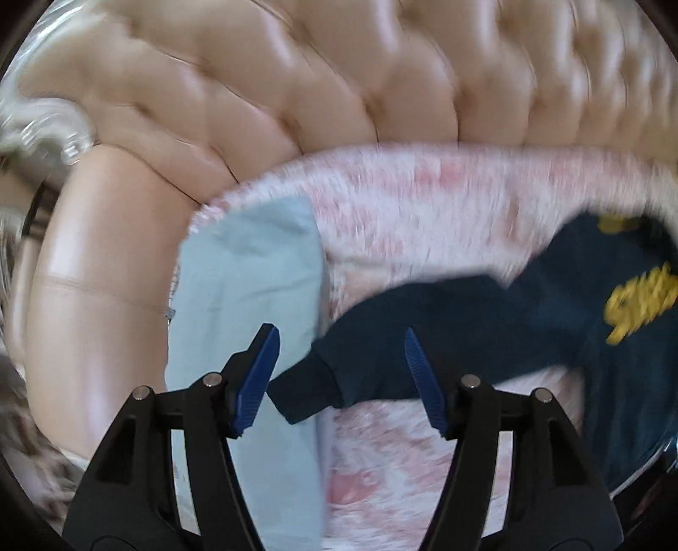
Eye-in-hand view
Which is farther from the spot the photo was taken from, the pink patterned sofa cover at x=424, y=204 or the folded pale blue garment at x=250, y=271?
The pink patterned sofa cover is the farther one.
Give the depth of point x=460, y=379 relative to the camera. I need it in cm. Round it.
Approximately 8 cm.
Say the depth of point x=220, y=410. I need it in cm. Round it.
The depth is 7 cm.
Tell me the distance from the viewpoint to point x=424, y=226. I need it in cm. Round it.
I'd say 31 cm.
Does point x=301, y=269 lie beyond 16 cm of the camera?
Yes.
